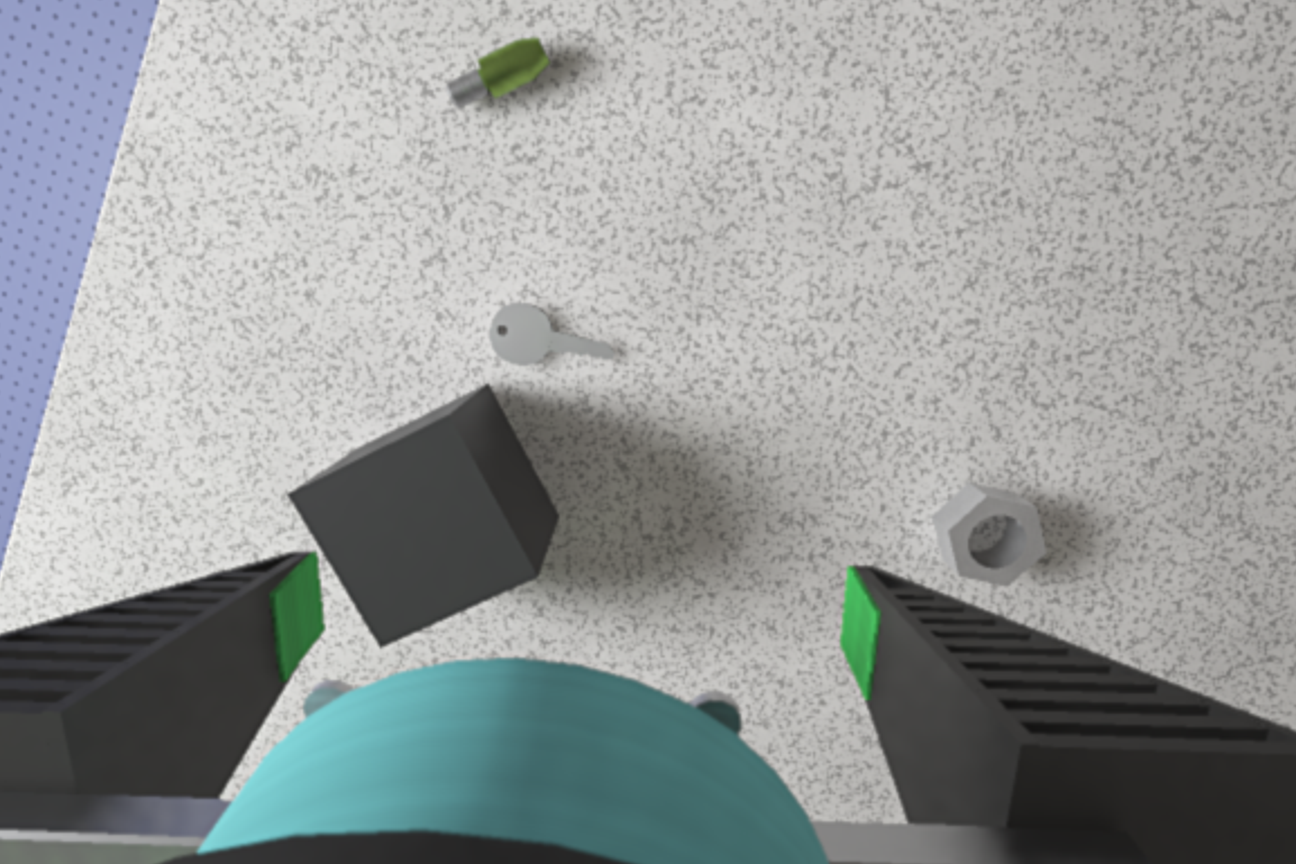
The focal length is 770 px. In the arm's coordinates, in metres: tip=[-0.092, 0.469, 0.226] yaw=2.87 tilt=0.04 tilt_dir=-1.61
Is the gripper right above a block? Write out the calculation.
Block: at (430, 517)
Spot straight below the gripper: (619, 412)
Error right in the picture ≈ -0.057 m
Error up in the picture ≈ -0.023 m
Picture right, in the arm's axes = (cos(yaw), sin(yaw)) = (cos(2.87), sin(2.87)) = (-0.963, 0.268)
Picture up, in the arm's axes = (-sin(yaw), cos(yaw)) = (-0.268, -0.963)
Move = error right · picture right + error up · picture up = -0.057 · (-0.963, 0.268) + (-0.023) · (-0.268, -0.963) = (0.061, 0.007) m
Target = tip + move = (-0.092, 0.469) + (0.061, 0.007) = (-0.031, 0.476) m
Length of the move = √(0.061² + 0.007²) = 0.061 m
Lined up (within 0.02 m)? 0.061 ≥ 0.02, so no
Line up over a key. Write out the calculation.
Key: at (537, 337)
Spot straight below the gripper: (619, 412)
Error right in the picture ≈ -0.031 m
Error up in the picture ≈ 0.029 m
Picture right, in the arm's axes = (cos(yaw), sin(yaw)) = (cos(2.87), sin(2.87)) = (-0.963, 0.268)
Picture up, in the arm's axes = (-sin(yaw), cos(yaw)) = (-0.268, -0.963)
Move = error right · picture right + error up · picture up = -0.031 · (-0.963, 0.268) + 0.029 · (-0.268, -0.963) = (0.022, -0.036) m
Target = tip + move = (-0.092, 0.469) + (0.022, -0.036) = (-0.070, 0.433) m
Length of the move = √(0.022² + (-0.036)²) = 0.042 m
Already lined up (within 0.02 m)? 0.042 ≥ 0.02, so no
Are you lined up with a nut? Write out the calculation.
Nut: at (1007, 550)
Spot straight below the gripper: (619, 412)
Error right in the picture ≈ 0.147 m
Error up in the picture ≈ -0.048 m
Picture right, in the arm's axes = (cos(yaw), sin(yaw)) = (cos(2.87), sin(2.87)) = (-0.963, 0.268)
Picture up, in the arm's axes = (-sin(yaw), cos(yaw)) = (-0.268, -0.963)
Move = error right · picture right + error up · picture up = 0.147 · (-0.963, 0.268) + (-0.048) · (-0.268, -0.963) = (-0.129, 0.086) m
Target = tip + move = (-0.092, 0.469) + (-0.129, 0.086) = (-0.221, 0.555) m
Length of the move = √((-0.129)² + 0.086²) = 0.155 m
Lined up (within 0.02 m)? 0.155 ≥ 0.02, so no
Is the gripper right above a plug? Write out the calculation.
Plug: at (499, 72)
Spot straight below the gripper: (619, 412)
Error right in the picture ≈ -0.041 m
Error up in the picture ≈ 0.117 m
Picture right, in the arm's axes = (cos(yaw), sin(yaw)) = (cos(2.87), sin(2.87)) = (-0.963, 0.268)
Picture up, in the arm's axes = (-sin(yaw), cos(yaw)) = (-0.268, -0.963)
Move = error right · picture right + error up · picture up = -0.041 · (-0.963, 0.268) + 0.117 · (-0.268, -0.963) = (0.008, -0.124) m
Target = tip + move = (-0.092, 0.469) + (0.008, -0.124) = (-0.084, 0.345) m
Length of the move = √(0.008² + (-0.124)²) = 0.124 m
Lined up (within 0.02 m)? 0.124 ≥ 0.02, so no
